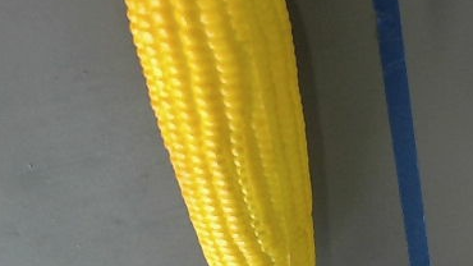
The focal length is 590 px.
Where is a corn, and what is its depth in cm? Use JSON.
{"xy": [210, 26], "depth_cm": 17.5}
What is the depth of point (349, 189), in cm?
25.8
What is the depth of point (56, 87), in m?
0.224
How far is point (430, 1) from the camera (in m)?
0.228
